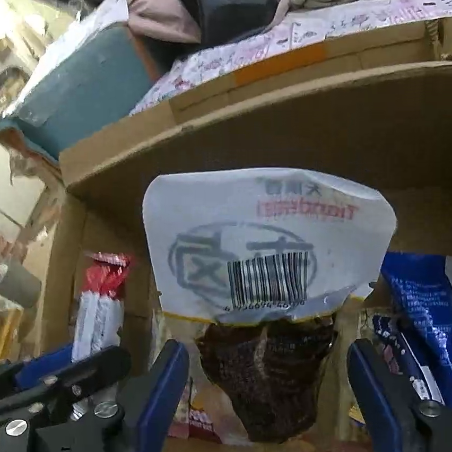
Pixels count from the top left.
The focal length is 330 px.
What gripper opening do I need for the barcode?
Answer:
1.7cm
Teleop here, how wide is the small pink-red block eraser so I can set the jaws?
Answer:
I don't see a small pink-red block eraser.
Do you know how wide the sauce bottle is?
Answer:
No sauce bottle in view, so I can't say.
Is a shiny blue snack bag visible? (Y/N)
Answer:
Y
